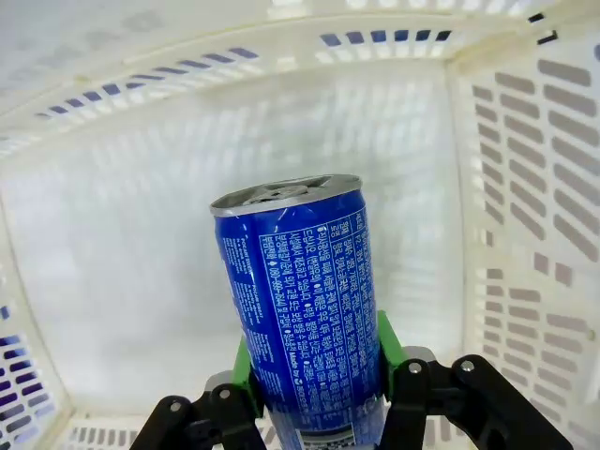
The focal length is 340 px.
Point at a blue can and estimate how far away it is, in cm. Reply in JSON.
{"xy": [292, 238], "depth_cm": 9.1}
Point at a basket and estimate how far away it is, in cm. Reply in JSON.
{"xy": [144, 110], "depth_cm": 18.2}
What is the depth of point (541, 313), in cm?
14.2
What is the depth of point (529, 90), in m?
0.121
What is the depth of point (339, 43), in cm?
13.7
